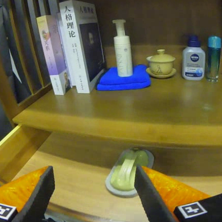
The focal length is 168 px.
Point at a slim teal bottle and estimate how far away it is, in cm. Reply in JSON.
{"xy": [214, 57], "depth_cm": 34.7}
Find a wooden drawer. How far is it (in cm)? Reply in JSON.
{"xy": [72, 178], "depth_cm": 31.5}
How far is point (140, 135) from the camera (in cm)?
24.8
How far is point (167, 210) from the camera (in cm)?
6.9
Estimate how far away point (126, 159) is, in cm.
28.6
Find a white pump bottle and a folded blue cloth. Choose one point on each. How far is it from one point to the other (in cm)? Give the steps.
White pump bottle: pixel (122, 50), depth ≈ 41.5 cm
Folded blue cloth: pixel (124, 80), depth ≈ 40.2 cm
Offset in the image plane ≈ 9.3 cm
Depth offset = 41.5 − 40.2 = 1.3 cm
Distance = √(offset in the image plane² + depth offset²) = √(9.3² + 1.3²) = 9.4 cm
